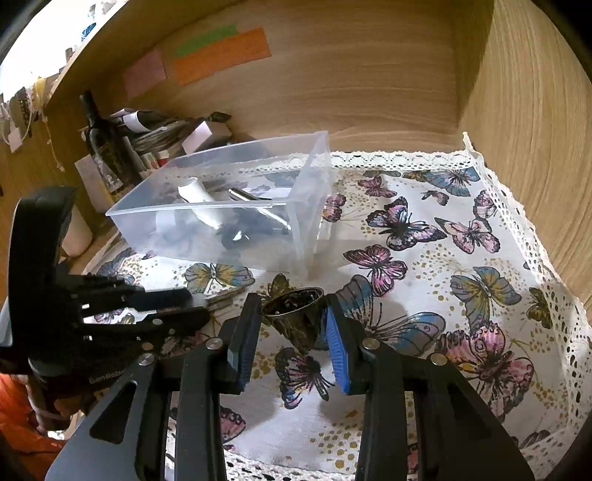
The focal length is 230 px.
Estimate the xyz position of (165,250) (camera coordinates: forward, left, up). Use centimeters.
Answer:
(23.5, 14.3, -0.6)

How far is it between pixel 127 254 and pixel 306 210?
27.1 cm

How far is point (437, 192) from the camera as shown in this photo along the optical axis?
238 mm

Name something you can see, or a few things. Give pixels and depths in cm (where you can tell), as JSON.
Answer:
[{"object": "dark bottle", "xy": [99, 140]}, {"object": "cloth", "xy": [462, 296], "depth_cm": 13.0}, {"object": "white jar", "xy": [75, 232]}, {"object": "small dark metal cup", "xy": [293, 315], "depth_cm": 10.5}, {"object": "bin", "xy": [310, 207]}]

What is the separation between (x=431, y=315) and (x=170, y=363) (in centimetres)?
15.6

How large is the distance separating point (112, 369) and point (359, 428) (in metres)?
0.136

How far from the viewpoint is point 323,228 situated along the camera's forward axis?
0.763ft

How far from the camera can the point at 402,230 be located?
206 millimetres

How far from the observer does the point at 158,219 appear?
0.196 m

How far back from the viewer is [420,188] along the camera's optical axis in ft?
0.818

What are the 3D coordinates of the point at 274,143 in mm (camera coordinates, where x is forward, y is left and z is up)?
(278, 21, 134)

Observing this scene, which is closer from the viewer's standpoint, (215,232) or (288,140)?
(215,232)

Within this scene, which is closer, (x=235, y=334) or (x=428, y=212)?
(x=235, y=334)

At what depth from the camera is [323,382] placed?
12.2cm

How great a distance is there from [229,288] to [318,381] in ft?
0.367

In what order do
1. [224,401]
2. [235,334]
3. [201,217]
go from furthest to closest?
1. [201,217]
2. [224,401]
3. [235,334]

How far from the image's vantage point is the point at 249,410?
11.5 cm

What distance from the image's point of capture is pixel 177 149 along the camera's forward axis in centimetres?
37.5
